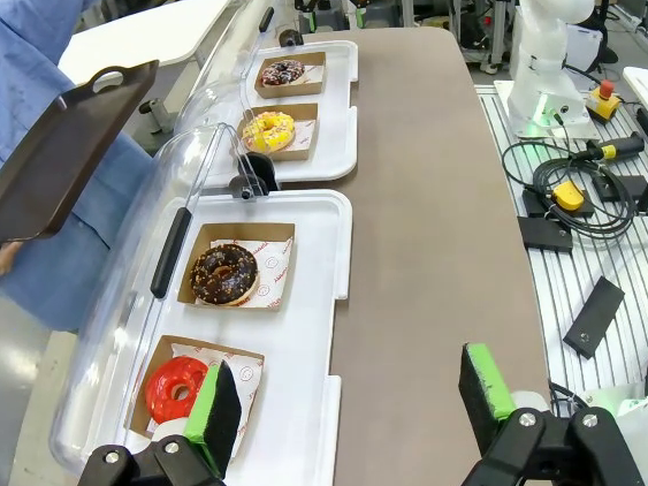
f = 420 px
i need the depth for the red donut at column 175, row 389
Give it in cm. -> 44.4 centimeters
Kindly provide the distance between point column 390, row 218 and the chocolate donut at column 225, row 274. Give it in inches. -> 9.7 inches
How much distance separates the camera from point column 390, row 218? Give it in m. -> 0.598 meters
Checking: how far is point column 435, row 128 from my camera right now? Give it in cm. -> 70.4 centimeters
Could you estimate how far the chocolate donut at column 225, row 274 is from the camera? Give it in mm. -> 540 millimeters
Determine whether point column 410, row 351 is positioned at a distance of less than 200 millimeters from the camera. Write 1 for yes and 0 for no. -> 0
